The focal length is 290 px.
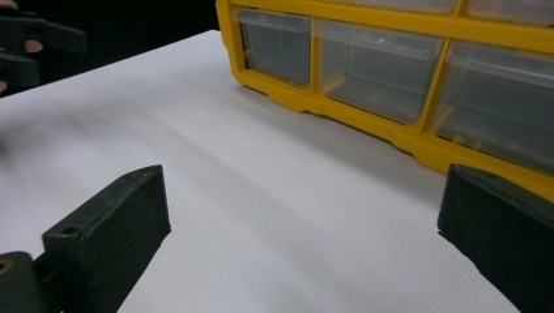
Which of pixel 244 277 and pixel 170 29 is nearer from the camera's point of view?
pixel 244 277

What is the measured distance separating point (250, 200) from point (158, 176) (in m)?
0.15

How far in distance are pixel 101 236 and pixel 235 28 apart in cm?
33.8

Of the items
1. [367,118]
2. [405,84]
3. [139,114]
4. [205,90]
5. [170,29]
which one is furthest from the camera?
[170,29]

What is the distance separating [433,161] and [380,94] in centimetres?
7.5

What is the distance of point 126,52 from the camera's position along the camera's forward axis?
1.32m

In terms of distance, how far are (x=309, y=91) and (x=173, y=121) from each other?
167mm

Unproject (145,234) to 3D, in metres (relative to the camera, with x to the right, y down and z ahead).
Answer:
(-0.037, 0.022, 0.079)

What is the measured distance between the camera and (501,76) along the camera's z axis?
18.1 centimetres

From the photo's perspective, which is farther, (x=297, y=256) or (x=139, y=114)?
(x=139, y=114)

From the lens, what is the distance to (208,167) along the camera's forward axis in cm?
27.4

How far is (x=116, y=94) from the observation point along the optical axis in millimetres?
418

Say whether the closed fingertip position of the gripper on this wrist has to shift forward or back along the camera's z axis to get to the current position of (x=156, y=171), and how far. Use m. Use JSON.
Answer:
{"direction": "back", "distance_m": 0.027}

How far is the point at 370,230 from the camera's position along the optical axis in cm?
20.5

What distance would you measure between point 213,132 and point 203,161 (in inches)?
1.92

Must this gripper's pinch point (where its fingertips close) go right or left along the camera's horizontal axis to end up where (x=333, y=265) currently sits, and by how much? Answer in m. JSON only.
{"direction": "right", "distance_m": 0.029}

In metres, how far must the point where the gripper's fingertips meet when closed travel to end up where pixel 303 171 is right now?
0.15

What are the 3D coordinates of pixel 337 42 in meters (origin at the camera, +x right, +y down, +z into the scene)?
(0.058, -0.108, 0.268)

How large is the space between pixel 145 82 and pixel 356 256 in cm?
40.6

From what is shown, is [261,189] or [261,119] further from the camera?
[261,119]

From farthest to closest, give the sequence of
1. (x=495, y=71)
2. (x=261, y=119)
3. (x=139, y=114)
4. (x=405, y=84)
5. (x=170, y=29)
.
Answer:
(x=170, y=29)
(x=139, y=114)
(x=261, y=119)
(x=405, y=84)
(x=495, y=71)

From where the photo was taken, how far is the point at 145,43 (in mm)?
1370

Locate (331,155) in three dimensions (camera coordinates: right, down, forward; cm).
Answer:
(5.2, 0.0, 27.2)

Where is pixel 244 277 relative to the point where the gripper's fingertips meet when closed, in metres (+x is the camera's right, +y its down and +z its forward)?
(-0.029, 0.073, 0.072)

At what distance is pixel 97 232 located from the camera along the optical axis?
0.198ft

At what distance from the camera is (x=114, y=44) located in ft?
4.17

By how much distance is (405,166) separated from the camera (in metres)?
0.25
